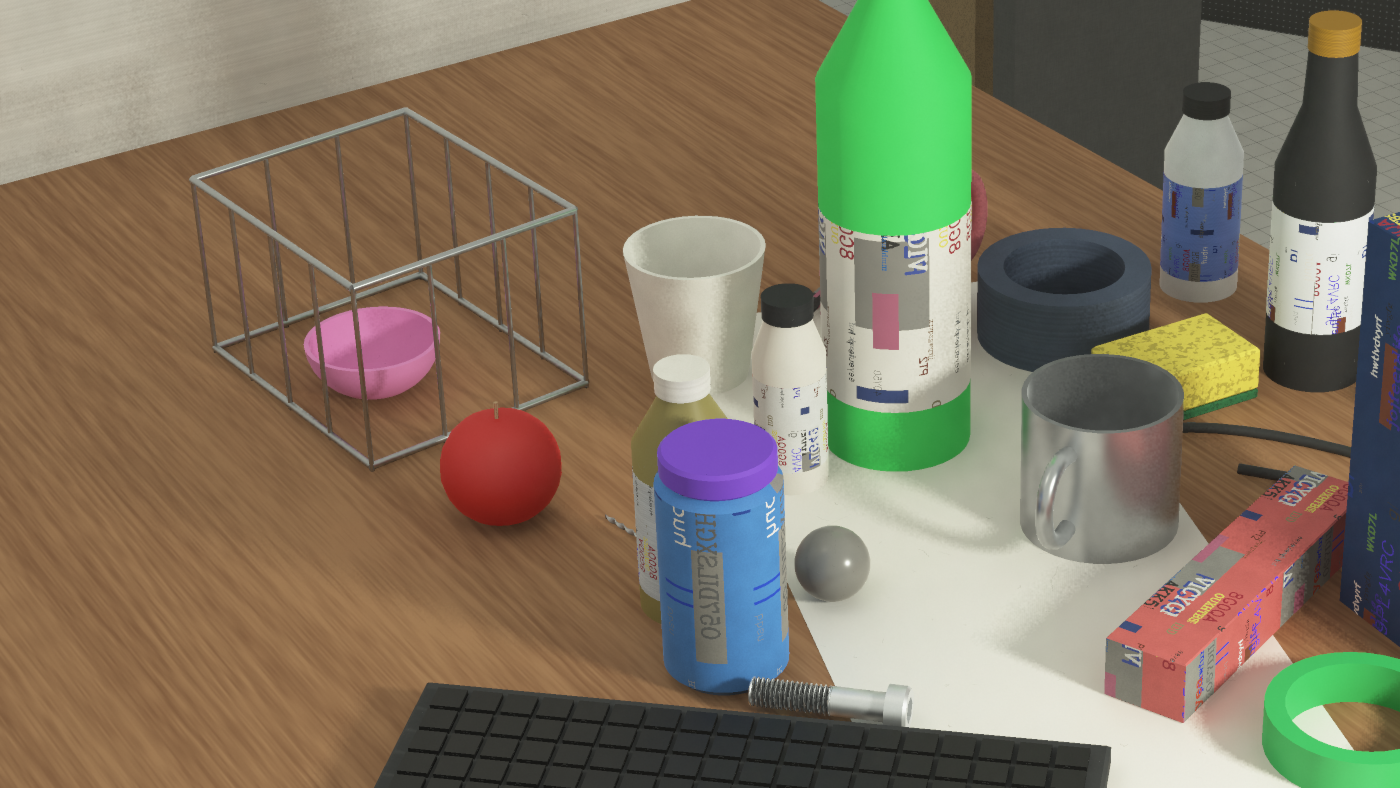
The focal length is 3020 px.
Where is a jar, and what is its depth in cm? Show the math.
Pixel: (721, 555)
Edge pixels: (716, 419), (725, 694)
Apparent size = √((725 − 716)² + (694 − 419)²) = 275 px
Real size ≈ 14.4 cm
Distance = focal length × real size / apparent size = 3020 × 14.4 / 275 = 158.1 cm
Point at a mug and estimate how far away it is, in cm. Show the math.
Pixel: (1101, 472)
Edge pixels: (1100, 563), (1103, 354)
Apparent size = √((1103 − 1100)² + (563 − 354)²) = 209 px
Real size ≈ 12.3 cm
Distance = focal length × real size / apparent size = 3020 × 12.3 / 209 = 177.7 cm
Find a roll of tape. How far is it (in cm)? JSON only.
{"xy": [1059, 294], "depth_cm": 185.8}
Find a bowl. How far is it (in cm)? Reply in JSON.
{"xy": [384, 351], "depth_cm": 191.3}
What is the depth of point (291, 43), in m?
2.253
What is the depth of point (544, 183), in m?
2.139
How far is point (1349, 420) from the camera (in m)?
1.806
